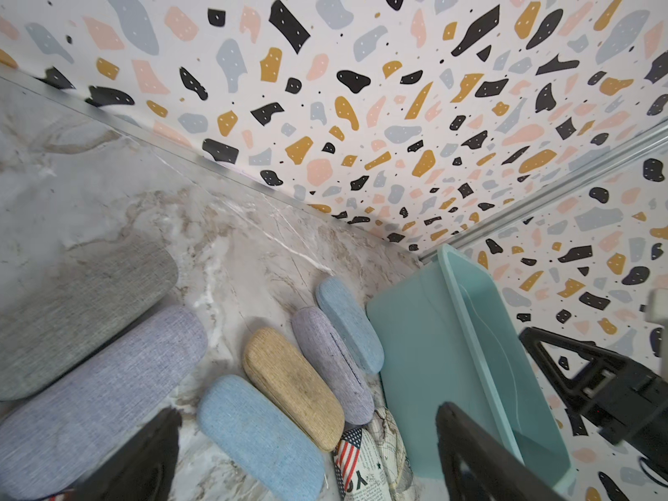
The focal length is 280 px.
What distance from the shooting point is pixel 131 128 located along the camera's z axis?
0.34 m

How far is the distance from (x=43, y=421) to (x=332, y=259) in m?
0.42

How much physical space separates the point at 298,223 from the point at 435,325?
0.27 m

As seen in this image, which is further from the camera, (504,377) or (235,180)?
(504,377)

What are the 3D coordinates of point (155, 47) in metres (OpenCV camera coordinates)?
(-0.200, -0.212, 0.304)

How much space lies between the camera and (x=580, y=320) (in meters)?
0.64

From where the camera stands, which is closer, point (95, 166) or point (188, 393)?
point (188, 393)

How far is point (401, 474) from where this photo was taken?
37.2 centimetres

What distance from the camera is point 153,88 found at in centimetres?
33.6

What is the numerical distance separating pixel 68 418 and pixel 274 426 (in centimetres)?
17.1

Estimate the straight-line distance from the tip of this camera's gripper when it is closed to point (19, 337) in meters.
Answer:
0.22

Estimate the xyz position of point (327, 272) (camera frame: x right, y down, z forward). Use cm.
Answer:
(-1.3, 3.9, 49.9)

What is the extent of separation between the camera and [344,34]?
345mm

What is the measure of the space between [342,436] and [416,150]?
0.45m

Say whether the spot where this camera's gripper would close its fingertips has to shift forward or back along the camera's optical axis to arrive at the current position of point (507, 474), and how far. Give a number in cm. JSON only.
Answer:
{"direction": "back", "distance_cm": 2.6}

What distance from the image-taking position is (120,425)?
19.5cm

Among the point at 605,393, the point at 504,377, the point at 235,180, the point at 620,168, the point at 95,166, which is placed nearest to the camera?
the point at 605,393

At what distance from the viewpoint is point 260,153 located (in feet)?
1.49

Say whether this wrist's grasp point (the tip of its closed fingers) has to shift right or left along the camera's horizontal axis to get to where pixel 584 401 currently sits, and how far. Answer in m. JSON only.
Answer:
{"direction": "right", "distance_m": 0.234}

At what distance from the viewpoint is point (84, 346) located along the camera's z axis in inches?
7.66

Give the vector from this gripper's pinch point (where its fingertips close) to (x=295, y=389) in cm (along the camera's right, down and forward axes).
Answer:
(-3.5, 9.5, 21.9)

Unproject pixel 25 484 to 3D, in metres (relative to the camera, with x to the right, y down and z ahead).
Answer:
(-0.190, 0.134, 0.149)

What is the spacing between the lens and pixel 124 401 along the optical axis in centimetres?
20.1

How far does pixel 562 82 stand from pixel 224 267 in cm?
56.6

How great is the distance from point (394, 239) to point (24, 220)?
0.70m

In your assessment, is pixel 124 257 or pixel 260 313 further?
pixel 260 313

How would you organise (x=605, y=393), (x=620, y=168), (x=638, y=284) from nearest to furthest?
(x=605, y=393)
(x=638, y=284)
(x=620, y=168)
